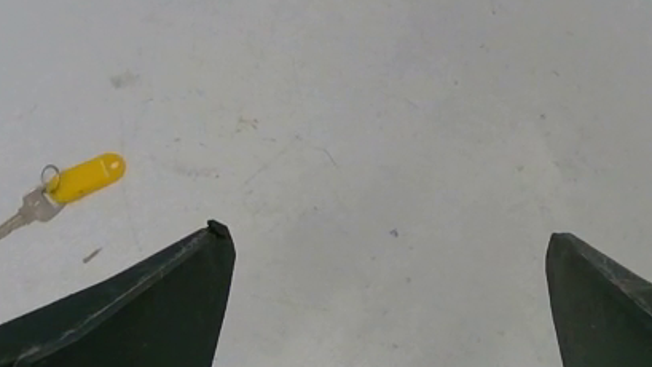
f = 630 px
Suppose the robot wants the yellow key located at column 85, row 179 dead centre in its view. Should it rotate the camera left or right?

left

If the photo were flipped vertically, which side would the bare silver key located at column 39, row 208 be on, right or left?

left

